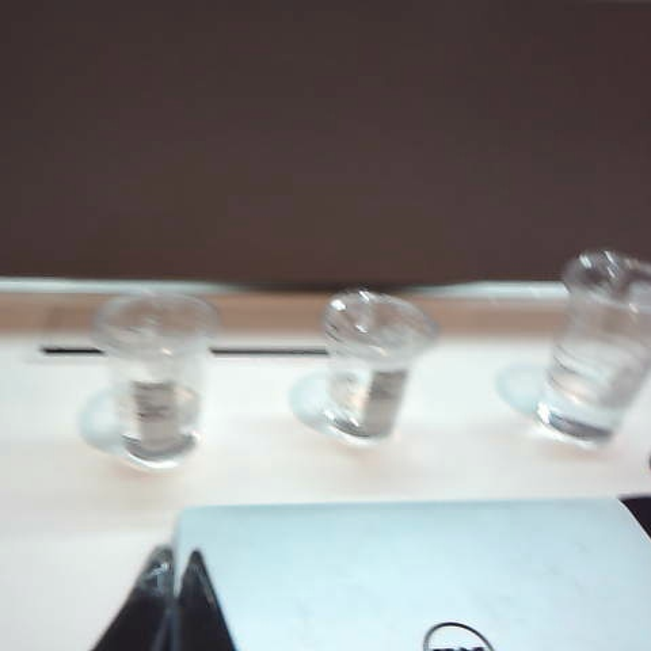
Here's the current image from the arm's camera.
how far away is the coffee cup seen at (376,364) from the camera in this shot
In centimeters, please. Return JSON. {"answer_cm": 46.9}
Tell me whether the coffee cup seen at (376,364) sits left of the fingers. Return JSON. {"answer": false}
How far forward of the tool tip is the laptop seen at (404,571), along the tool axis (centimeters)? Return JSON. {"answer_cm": 20.5}
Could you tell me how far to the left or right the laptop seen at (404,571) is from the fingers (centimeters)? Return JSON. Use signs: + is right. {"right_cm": 11.2}
